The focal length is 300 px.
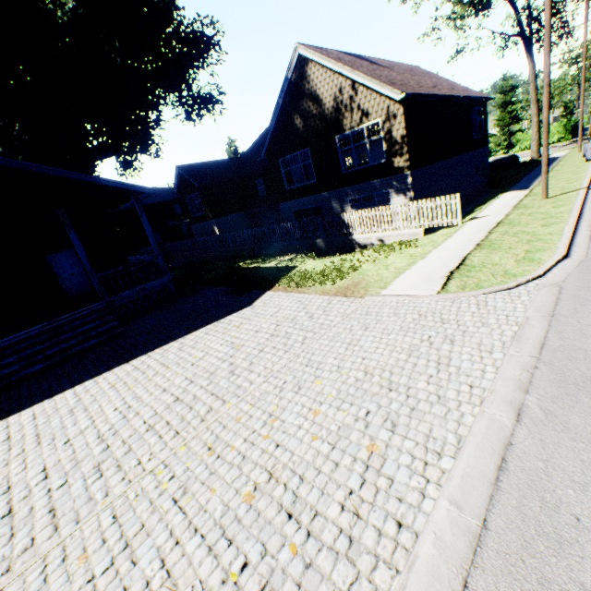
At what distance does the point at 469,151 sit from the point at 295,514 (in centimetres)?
2570

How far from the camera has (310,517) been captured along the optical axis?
289 cm

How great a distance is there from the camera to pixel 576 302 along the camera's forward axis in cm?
519

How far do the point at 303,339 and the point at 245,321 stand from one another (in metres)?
2.48

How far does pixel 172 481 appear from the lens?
380 centimetres

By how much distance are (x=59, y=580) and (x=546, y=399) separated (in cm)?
565

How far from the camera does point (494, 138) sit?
44.3m

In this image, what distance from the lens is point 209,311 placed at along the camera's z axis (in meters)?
10.2

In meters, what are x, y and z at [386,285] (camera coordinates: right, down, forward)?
(2.46, -0.26, 7.99)

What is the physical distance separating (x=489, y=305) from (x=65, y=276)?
56.3ft

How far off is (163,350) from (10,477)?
370cm

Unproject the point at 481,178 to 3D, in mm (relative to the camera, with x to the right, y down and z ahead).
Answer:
(15024, -9432, 23859)

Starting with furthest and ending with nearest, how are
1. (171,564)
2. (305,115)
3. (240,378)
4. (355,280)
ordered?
(305,115)
(355,280)
(240,378)
(171,564)

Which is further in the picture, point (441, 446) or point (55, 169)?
point (55, 169)

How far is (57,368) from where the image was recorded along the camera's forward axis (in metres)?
8.73

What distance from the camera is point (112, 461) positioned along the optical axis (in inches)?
176

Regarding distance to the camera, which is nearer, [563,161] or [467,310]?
[467,310]

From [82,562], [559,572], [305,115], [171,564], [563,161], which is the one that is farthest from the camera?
[563,161]

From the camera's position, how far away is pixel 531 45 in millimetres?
26609

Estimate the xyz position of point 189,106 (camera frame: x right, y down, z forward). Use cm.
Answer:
(-1125, -2009, 3144)

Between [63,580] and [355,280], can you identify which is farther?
[355,280]

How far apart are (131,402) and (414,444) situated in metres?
5.31

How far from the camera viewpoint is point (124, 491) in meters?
3.86
